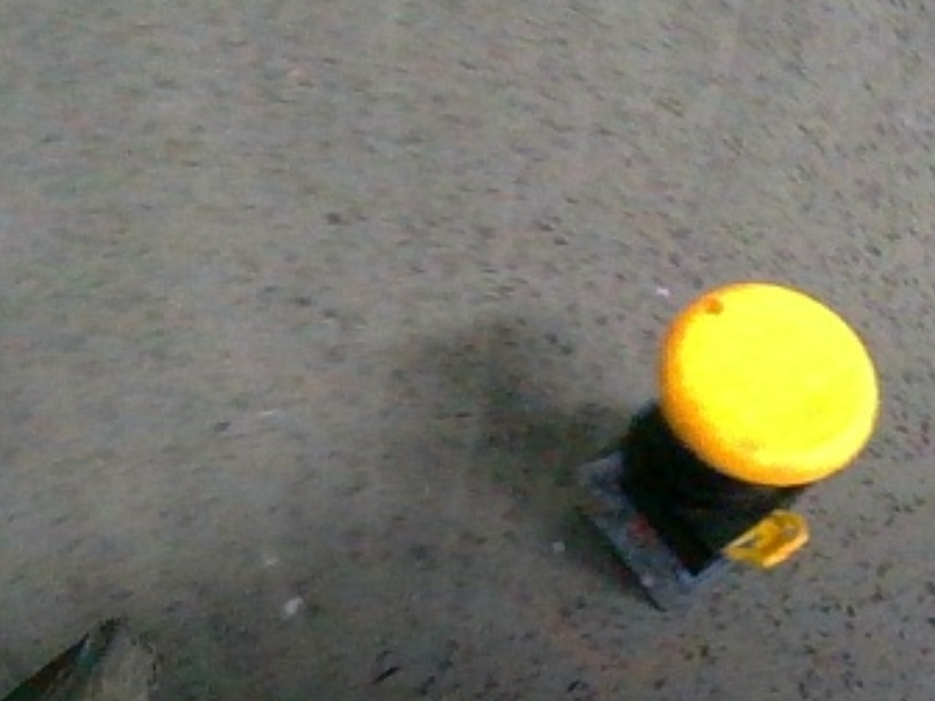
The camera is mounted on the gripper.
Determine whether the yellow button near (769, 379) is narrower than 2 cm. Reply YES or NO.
NO.
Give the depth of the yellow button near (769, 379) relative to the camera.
Around 17.5 cm.
